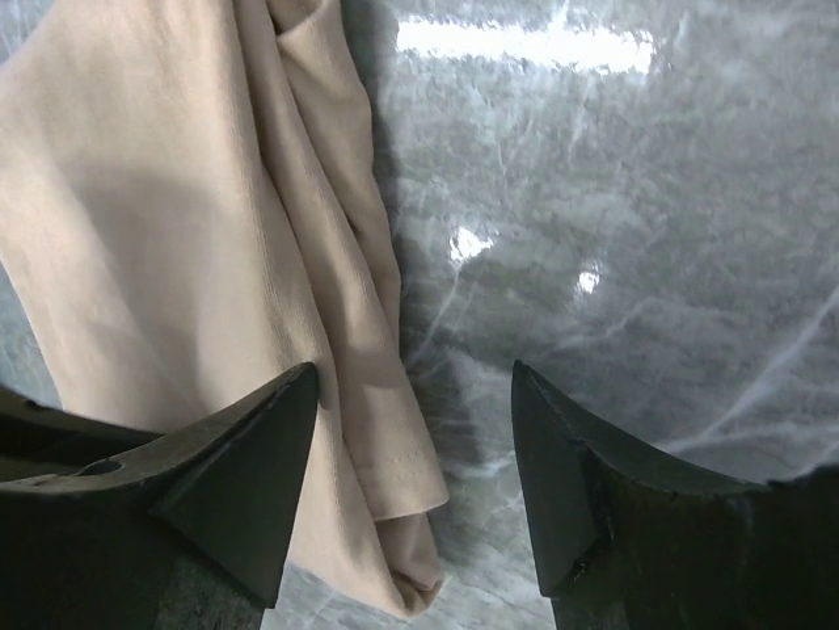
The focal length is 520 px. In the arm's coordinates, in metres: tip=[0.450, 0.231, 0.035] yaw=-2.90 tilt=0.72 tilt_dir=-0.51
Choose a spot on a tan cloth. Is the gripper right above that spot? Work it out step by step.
Tan cloth: at (197, 248)
Going straight down, the gripper lands at: (443, 352)
Gap right in the picture ≈ -0.073 m
Gap up in the picture ≈ 0.029 m
Picture right, in the arm's axes = (cos(yaw), sin(yaw)) = (cos(-2.90), sin(-2.90)) = (-0.971, -0.239)
Picture up, in the arm's axes = (-sin(yaw), cos(yaw)) = (0.239, -0.971)
Move = gap right × picture right + gap up × picture up = -0.073 × (-0.971, -0.239) + 0.029 × (0.239, -0.971) = (0.078, -0.011) m
New position = tip + move = (0.450, 0.231) + (0.078, -0.011) = (0.528, 0.220) m
Distance to move = √(0.078² + (-0.011)²) = 0.079 m
Lined up (within 0.02 m)? 0.079 ≥ 0.02, so no
